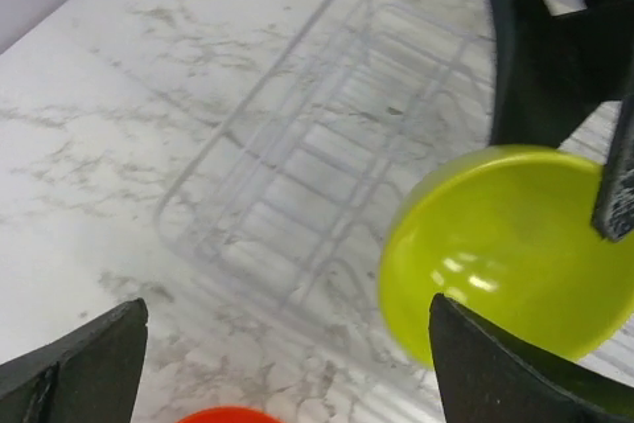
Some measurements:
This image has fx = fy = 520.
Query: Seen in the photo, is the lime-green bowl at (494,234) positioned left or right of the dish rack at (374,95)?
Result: right
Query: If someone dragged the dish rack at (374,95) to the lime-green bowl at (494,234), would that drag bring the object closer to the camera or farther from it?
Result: closer
